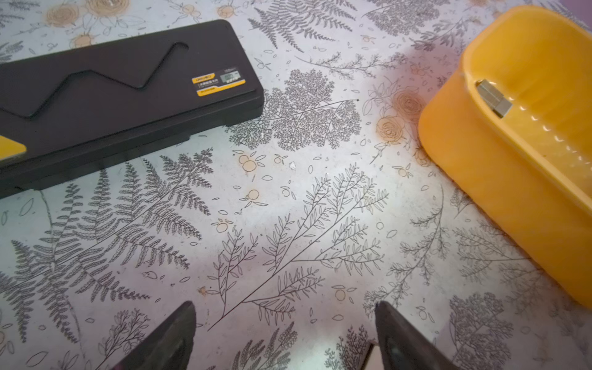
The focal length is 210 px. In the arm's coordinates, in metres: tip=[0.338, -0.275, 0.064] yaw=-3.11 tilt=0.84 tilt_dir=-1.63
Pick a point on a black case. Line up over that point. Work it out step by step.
Black case: pixel (99, 104)
Where the gripper would land: (278, 301)
Error right in the picture ≈ -0.132 m
Error up in the picture ≈ 0.125 m
Picture right, in the arm's axes = (cos(yaw), sin(yaw)) = (cos(-3.11), sin(-3.11)) = (-1.000, -0.032)
Picture up, in the arm's axes = (-sin(yaw), cos(yaw)) = (0.032, -1.000)
Move = error right · picture right + error up · picture up = -0.132 · (-1.000, -0.032) + 0.125 · (0.032, -1.000) = (0.136, -0.121) m
Target = tip + move = (0.338, -0.275) + (0.136, -0.121) = (0.474, -0.396) m
Distance to move = √(0.136² + (-0.121)²) = 0.182 m
Lined up before the move (within 0.02 m)? 0.182 ≥ 0.02, so no
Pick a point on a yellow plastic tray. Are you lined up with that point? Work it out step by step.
Yellow plastic tray: pixel (519, 159)
Where the gripper would land: (278, 301)
Error right in the picture ≈ 0.154 m
Error up in the picture ≈ 0.081 m
Picture right, in the arm's axes = (cos(yaw), sin(yaw)) = (cos(-3.11), sin(-3.11)) = (-1.000, -0.032)
Picture up, in the arm's axes = (-sin(yaw), cos(yaw)) = (0.032, -1.000)
Move = error right · picture right + error up · picture up = 0.154 · (-1.000, -0.032) + 0.081 · (0.032, -1.000) = (-0.151, -0.086) m
Target = tip + move = (0.338, -0.275) + (-0.151, -0.086) = (0.187, -0.361) m
Distance to move = √((-0.151)² + (-0.086)²) = 0.174 m
Lined up (within 0.02 m)? 0.174 ≥ 0.02, so no
